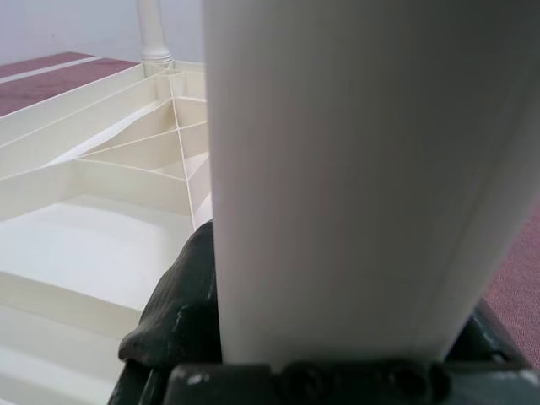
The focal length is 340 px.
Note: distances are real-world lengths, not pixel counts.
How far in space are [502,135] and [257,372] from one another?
0.054 m

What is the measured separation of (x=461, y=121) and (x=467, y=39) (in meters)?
0.011

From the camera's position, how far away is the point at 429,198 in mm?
54

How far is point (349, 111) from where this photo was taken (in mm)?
50

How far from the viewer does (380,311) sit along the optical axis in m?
0.064

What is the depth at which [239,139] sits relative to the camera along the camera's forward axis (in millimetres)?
60

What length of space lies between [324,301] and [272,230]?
0.058ft

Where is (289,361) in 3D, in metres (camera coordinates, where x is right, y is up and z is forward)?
(0.004, -0.035, 0.072)

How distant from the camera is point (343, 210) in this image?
57 millimetres

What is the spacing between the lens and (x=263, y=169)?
59 mm

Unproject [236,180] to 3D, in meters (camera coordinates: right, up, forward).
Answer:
(-0.006, 0.003, 0.064)

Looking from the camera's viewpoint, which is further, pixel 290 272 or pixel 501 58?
pixel 290 272

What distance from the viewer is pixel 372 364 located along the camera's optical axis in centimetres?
6.7

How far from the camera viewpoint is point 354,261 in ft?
0.199

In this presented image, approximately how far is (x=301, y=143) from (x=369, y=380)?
1.66 inches

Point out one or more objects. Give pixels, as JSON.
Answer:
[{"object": "ribbed underside", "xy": [110, 195]}]
